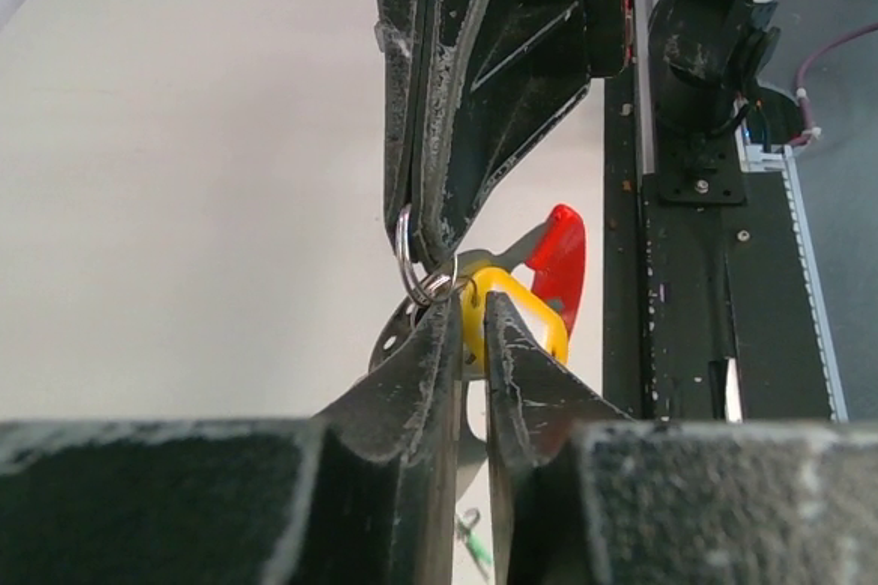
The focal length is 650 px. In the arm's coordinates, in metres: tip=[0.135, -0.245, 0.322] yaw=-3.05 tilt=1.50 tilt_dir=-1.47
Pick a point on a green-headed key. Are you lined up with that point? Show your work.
Green-headed key: at (475, 542)
Going straight down, the gripper lands at: (471, 303)
Error right in the image ≈ -0.026 m
Error up in the image ≈ 0.001 m
Image right, in the arm's axes = (cos(yaw), sin(yaw)) = (cos(-3.05), sin(-3.05)) = (-0.996, -0.091)
Image up, in the arm's axes = (-sin(yaw), cos(yaw)) = (0.091, -0.996)
Move = error right · image right + error up · image up = -0.026 · (-0.996, -0.091) + 0.001 · (0.091, -0.996) = (0.026, 0.001) m
New position = tip + move = (0.135, -0.245) + (0.026, 0.001) = (0.161, -0.244) m
Distance to move = √(0.026² + 0.001²) = 0.026 m
Lined up (within 0.02 m)? 0.026 ≥ 0.02, so no
